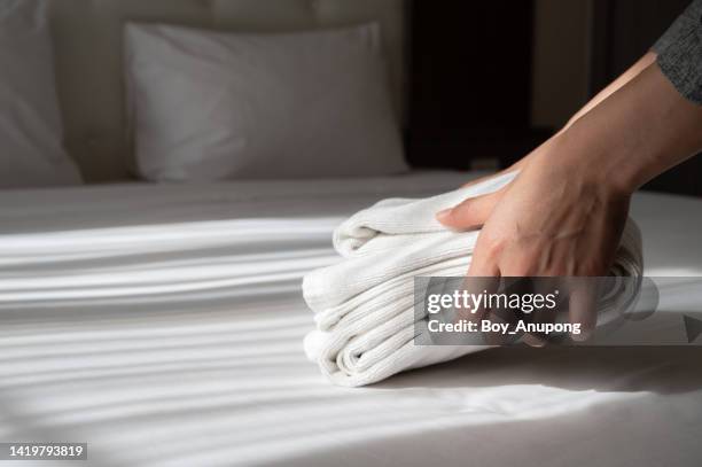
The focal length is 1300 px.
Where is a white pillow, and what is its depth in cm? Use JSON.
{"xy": [260, 104], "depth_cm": 292.4}
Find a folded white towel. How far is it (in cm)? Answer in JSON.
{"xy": [388, 285], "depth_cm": 121.7}
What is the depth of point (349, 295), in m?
1.232
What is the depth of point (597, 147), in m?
1.222
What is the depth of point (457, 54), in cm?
402.4
